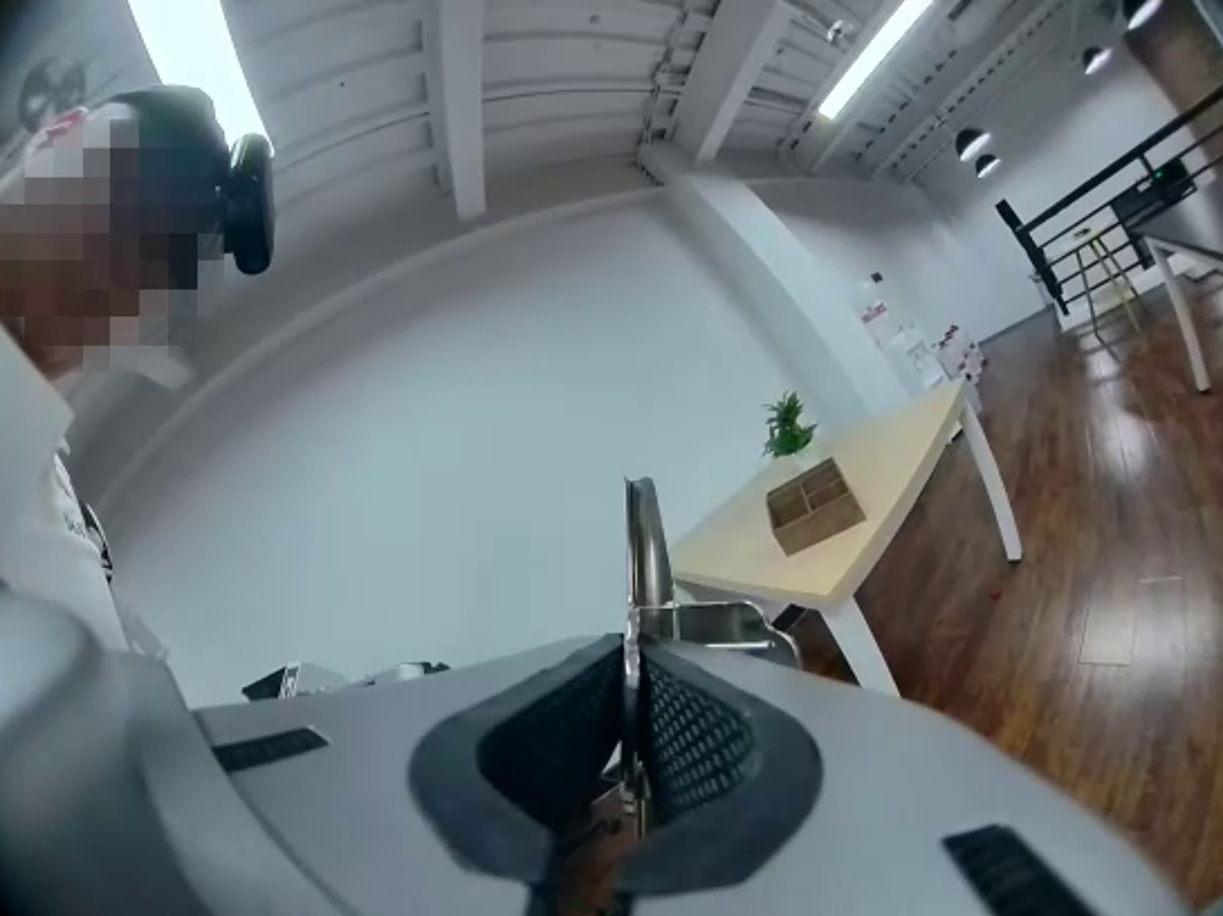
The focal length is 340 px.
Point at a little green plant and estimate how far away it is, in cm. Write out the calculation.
Pixel: (788, 423)
Edge pixels: (771, 405), (798, 452)
Span in pixels = sqrt((798 - 771)**2 + (452 - 405)**2) = 54 px
True span ~ 18.0 cm
Distance = focal length * true span / span in pixels = 340 * 18.0 / 54 = 113.3 cm
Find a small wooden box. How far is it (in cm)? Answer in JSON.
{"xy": [811, 506], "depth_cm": 68.1}
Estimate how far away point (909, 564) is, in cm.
125.9
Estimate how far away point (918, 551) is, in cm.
128.5
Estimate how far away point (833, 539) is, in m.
0.616
